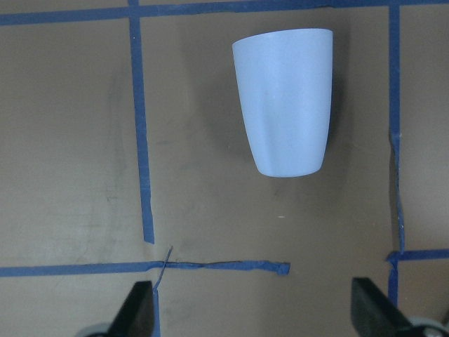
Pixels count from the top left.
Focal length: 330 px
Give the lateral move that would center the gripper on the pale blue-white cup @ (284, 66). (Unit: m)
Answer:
0.029 m right
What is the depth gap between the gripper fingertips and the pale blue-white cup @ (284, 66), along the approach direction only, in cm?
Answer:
8.4 cm
